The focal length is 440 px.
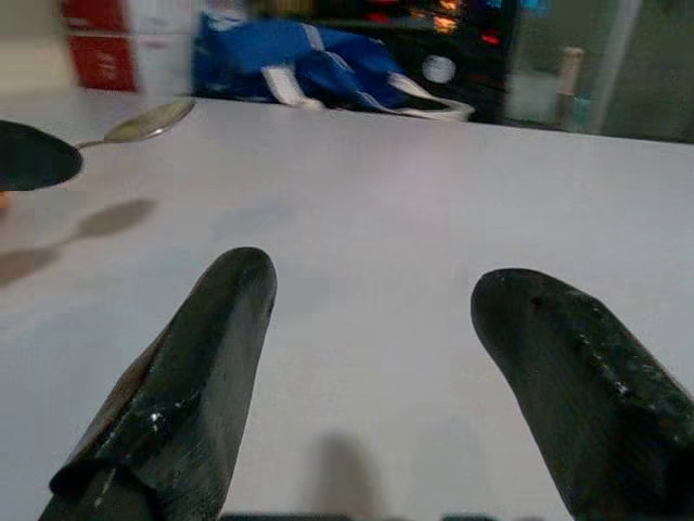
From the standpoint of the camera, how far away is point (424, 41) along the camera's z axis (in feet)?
2.717

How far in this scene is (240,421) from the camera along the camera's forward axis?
79mm

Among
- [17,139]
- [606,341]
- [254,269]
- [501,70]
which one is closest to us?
[606,341]

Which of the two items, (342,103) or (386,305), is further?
(342,103)

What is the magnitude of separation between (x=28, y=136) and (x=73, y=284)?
73 millimetres

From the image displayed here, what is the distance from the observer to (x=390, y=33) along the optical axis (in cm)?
84.8

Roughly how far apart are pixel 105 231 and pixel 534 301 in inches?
10.27

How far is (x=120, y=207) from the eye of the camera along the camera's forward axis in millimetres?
299

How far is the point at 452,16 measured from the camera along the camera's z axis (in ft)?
3.255

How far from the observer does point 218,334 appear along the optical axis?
6.7 cm

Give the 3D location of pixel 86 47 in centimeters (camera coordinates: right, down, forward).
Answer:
(-47.1, -37.5, 79.2)

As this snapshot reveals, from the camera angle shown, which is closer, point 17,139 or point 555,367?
point 555,367

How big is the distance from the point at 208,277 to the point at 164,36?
2.783 feet

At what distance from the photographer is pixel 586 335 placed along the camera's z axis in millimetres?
68

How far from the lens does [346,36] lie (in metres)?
0.731

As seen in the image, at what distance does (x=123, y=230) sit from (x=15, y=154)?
0.076 metres

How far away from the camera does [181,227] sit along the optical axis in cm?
27.6

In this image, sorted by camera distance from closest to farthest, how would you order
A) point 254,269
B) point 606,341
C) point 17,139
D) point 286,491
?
point 606,341 → point 254,269 → point 286,491 → point 17,139

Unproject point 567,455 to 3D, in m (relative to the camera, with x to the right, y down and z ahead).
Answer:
(0.036, 0.033, 0.071)

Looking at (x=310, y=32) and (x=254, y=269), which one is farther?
(x=310, y=32)

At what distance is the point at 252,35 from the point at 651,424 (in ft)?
2.623

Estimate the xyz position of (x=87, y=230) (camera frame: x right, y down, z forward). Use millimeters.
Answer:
(-158, -15, 267)
